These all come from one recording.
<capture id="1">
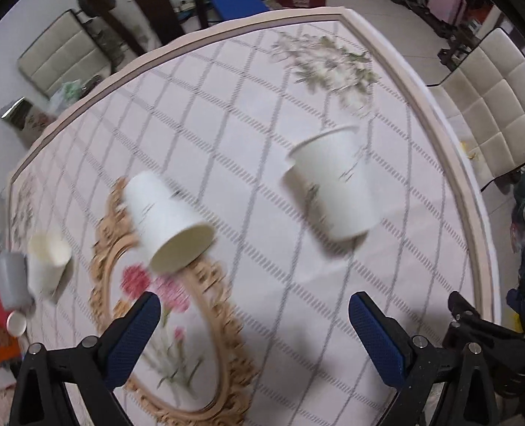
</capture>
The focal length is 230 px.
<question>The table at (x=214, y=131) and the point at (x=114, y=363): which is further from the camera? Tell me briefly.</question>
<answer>The table at (x=214, y=131), I'd say.</answer>
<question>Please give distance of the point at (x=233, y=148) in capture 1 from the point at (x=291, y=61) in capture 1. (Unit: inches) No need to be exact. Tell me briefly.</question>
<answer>It comes to 6 inches.</answer>
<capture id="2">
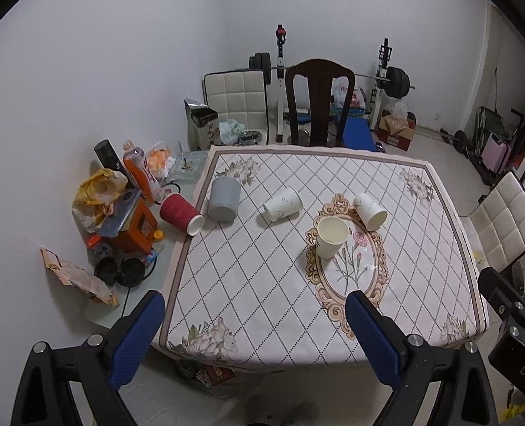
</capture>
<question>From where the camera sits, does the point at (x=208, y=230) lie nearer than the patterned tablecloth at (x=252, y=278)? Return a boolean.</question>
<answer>False</answer>
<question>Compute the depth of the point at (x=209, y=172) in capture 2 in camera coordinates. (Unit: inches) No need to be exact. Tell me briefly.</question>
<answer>Roughly 30 inches.</answer>
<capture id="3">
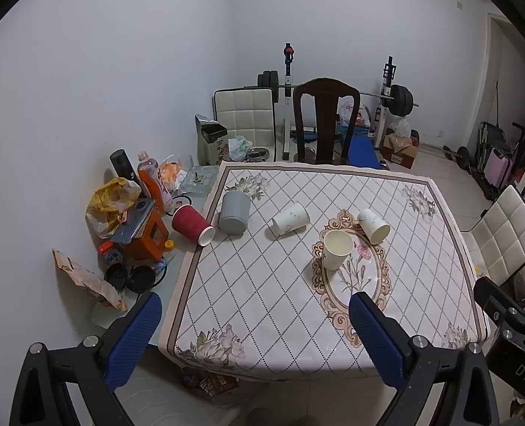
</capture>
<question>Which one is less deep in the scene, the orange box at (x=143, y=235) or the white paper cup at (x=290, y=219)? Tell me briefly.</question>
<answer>The orange box is closer.</answer>
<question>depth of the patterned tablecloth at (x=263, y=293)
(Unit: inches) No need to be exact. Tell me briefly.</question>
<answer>Somewhere near 21 inches.</answer>
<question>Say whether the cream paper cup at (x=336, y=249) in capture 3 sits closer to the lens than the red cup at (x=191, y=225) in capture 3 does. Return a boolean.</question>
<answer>True</answer>
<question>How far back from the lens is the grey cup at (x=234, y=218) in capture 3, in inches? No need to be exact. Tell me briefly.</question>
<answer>24 inches, roughly.</answer>
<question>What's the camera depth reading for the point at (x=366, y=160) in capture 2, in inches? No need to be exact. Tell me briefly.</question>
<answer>Roughly 31 inches from the viewpoint.</answer>
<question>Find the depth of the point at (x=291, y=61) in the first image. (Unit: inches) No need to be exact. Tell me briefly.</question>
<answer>Its depth is about 11 inches.</answer>
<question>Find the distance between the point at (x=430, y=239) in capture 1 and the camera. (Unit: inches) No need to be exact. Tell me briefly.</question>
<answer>9 inches or so.</answer>
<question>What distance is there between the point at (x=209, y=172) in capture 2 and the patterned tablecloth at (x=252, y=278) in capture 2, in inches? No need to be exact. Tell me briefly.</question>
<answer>Just about 16 inches.</answer>
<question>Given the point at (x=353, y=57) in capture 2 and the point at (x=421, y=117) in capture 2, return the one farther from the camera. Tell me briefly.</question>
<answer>That would be the point at (x=421, y=117) in capture 2.</answer>
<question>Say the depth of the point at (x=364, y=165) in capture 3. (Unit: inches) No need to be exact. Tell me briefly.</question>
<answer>Roughly 68 inches from the viewpoint.</answer>
